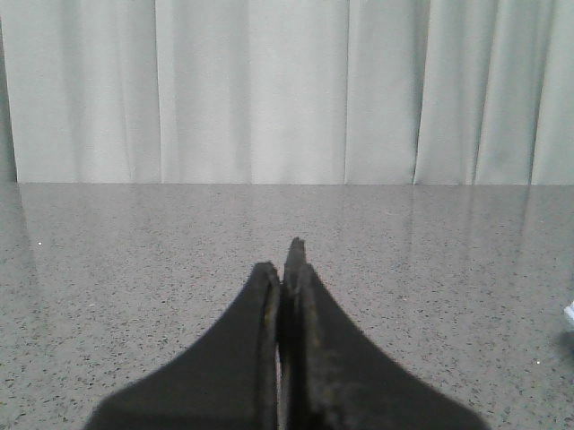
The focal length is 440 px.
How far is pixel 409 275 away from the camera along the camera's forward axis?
41.2 cm

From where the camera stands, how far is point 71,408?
0.247 m

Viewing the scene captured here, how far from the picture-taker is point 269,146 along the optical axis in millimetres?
746

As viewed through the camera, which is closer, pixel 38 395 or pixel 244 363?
pixel 244 363

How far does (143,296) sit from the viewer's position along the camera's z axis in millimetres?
374

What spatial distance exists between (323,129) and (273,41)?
0.160m

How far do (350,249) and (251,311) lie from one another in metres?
0.392

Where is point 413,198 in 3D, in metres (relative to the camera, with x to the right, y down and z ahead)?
(0.194, 0.005, 0.676)

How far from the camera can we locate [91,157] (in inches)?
29.50

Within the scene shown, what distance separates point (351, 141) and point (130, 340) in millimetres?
520

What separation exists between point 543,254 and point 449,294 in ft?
0.511

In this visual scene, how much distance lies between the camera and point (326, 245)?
486 mm

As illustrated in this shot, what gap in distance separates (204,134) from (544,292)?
541mm

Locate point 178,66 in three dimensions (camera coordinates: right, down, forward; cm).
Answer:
(-17.5, -20.5, 70.4)

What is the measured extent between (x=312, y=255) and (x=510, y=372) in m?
0.220

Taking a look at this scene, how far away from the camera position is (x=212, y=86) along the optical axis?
71.4 cm

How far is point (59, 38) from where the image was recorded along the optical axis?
691 mm

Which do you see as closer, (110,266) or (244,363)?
(244,363)

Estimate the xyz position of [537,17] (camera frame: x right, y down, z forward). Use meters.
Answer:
(0.387, -0.275, 0.686)

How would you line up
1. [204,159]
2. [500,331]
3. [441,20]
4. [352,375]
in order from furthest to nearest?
[204,159]
[441,20]
[500,331]
[352,375]

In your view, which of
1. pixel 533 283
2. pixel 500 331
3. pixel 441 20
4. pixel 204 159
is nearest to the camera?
pixel 500 331

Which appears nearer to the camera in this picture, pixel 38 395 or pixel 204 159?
pixel 38 395

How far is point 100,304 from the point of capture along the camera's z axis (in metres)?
0.361
